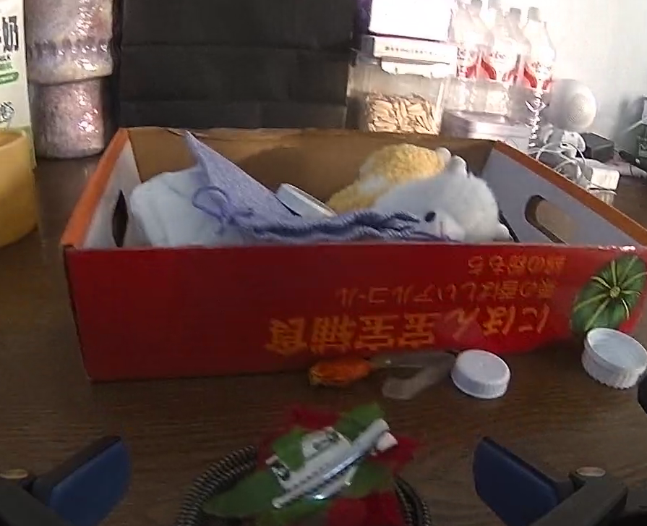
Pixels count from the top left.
How far away from the viewer does the point at (571, 307) sit in cm?
Answer: around 28.0cm
Say the depth of the point at (350, 381). I need it in cm.
Answer: around 25.1cm
What is the distance between the camera and the point at (217, 430) in cm?
Answer: around 22.1cm
Tell me the distance from the viewpoint to the point at (585, 495). I need it in cm.
Answer: around 8.1cm
Of the point at (444, 350) and the point at (98, 405), which lies nearer to the camera?
Answer: the point at (98, 405)
Is the point at (60, 196) less than 110cm away from where the picture was taken? (yes/no)
Answer: yes
